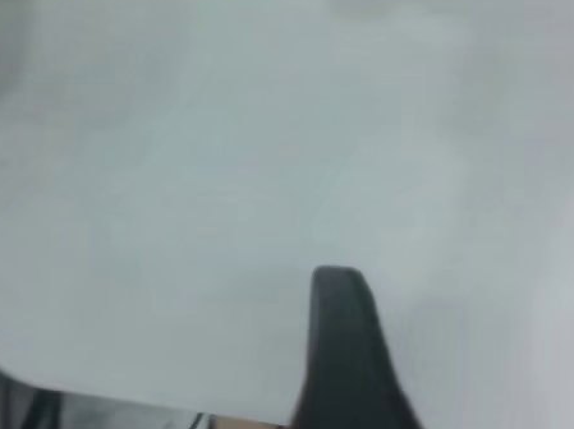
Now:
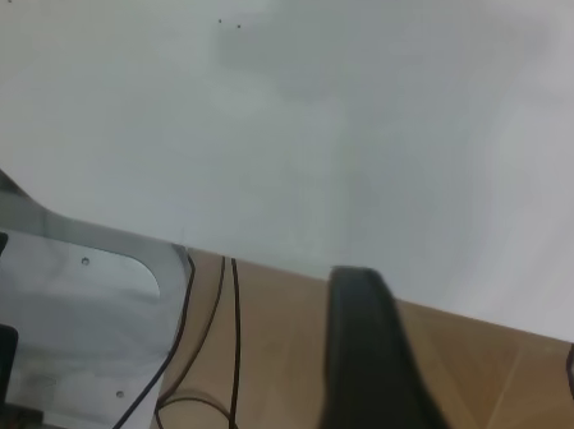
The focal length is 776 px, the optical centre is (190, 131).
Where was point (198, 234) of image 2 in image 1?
[189, 399]
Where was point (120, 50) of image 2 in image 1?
[76, 235]
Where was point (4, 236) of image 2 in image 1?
hidden
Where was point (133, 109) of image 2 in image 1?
[100, 289]
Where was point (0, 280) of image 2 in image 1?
hidden
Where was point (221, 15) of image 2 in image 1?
[177, 196]
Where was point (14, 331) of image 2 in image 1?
hidden
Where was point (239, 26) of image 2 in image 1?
[198, 204]
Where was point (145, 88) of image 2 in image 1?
[108, 269]
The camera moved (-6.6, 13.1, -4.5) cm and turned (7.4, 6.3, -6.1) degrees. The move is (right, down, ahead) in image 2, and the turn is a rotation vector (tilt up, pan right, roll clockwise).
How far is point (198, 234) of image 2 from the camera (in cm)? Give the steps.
In image 1: (189, 399)
Lens distortion: small
With the camera's turn undone = (189, 399) rotated by (-7.4, -6.3, 6.1) degrees = (65, 513)
Parallax in y = 513 − 234 = 279 px
Pixels from centre = 513 − 131 = 382 px
Depth = (focal length × move down − pixels from centre × move ahead) / parallax = (776 × 13.1 − 382 × (-4.5)) / 279 = (10165.6 − (-1719)) / 279 = 11884.6 / 279 = 42.6 cm
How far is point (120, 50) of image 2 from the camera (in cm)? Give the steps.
In image 1: (76, 235)
Lens distortion: small
With the camera's turn undone = (76, 235) rotated by (-7.4, -6.3, 6.1) degrees = (-34, 325)
Parallax in y = 325 − 50 = 275 px
Pixels from centre = 325 − 131 = 194 px
Depth = (focal length × move down − pixels from centre × move ahead) / parallax = (776 × 13.1 − 194 × (-4.5)) / 275 = (10165.6 − (-873)) / 275 = 11038.6 / 275 = 40.1 cm
